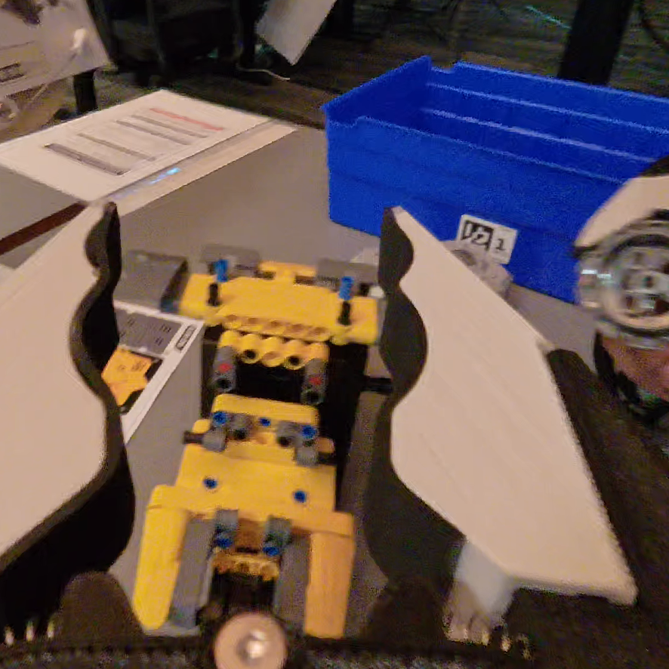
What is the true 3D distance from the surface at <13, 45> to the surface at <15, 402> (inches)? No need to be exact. It's about 13 in.
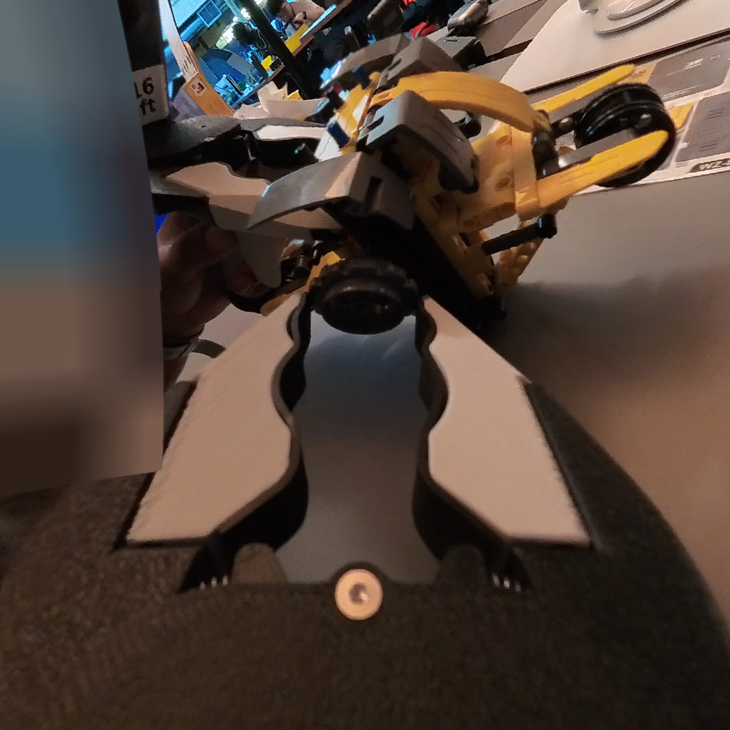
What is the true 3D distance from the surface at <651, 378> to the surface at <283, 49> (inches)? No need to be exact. It's about 73 in.
